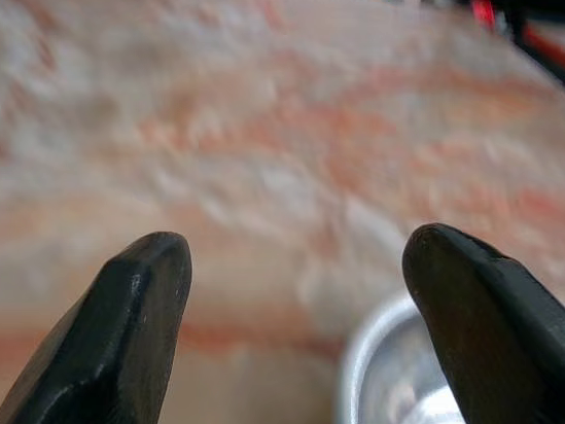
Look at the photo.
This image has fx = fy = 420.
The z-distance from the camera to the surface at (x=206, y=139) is 0.301 m.
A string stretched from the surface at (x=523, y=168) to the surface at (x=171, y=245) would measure 0.344 m.
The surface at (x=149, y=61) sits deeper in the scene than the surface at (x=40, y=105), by 0.090 m.
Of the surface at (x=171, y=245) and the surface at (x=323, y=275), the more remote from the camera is the surface at (x=323, y=275).
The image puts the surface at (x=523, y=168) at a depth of 0.350 m.
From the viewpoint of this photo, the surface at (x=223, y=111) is 0.337 m away.
